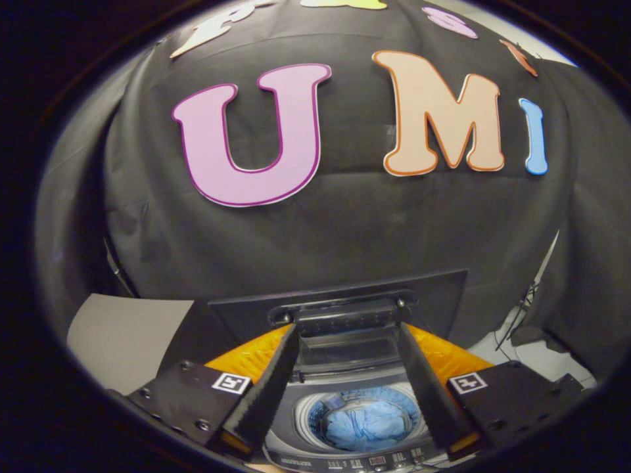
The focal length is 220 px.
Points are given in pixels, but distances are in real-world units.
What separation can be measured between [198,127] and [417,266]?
581 millimetres

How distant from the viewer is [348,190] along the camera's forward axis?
372 millimetres

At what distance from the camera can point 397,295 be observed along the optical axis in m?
0.24

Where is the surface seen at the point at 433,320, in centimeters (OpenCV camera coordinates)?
(17.8, 15.1, 27.3)

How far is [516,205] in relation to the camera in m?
0.38

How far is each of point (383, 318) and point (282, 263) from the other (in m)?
0.27

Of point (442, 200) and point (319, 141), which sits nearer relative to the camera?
point (319, 141)

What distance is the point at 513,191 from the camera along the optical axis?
14.33 inches

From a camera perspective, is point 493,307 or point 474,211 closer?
point 474,211

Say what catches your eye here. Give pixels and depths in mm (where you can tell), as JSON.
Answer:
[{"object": "pale grey board", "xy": [123, 335]}, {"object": "dark lid", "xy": [350, 309], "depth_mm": 245}, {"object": "black stand leg", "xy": [517, 325], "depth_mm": 736}, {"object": "small top-loading washing machine", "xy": [297, 430]}]

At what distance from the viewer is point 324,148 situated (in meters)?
0.33

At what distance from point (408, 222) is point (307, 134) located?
271 millimetres

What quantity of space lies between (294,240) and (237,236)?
123 mm

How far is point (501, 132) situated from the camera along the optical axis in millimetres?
292

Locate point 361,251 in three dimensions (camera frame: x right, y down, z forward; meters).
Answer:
(0.094, 0.037, 0.437)

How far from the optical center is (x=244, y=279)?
1.612ft

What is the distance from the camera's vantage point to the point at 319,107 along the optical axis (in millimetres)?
293

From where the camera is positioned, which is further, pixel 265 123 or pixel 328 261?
pixel 328 261
